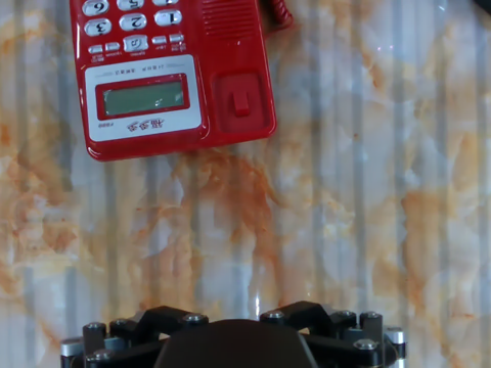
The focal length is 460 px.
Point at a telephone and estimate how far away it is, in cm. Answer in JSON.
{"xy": [173, 72], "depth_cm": 39.0}
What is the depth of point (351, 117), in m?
0.449
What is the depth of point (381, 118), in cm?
44.9
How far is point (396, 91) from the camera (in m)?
0.449
